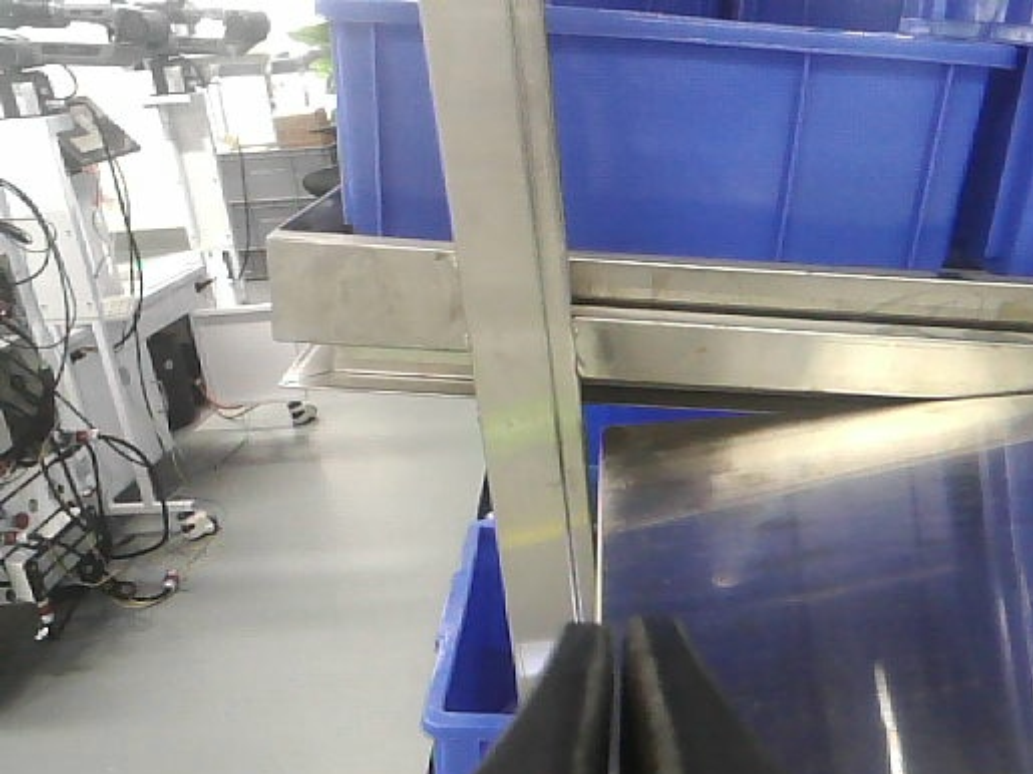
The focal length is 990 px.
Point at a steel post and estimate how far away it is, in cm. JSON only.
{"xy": [510, 301], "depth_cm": 58.0}
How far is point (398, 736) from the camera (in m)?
1.50
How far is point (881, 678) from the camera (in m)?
0.36
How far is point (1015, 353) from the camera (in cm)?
61.1
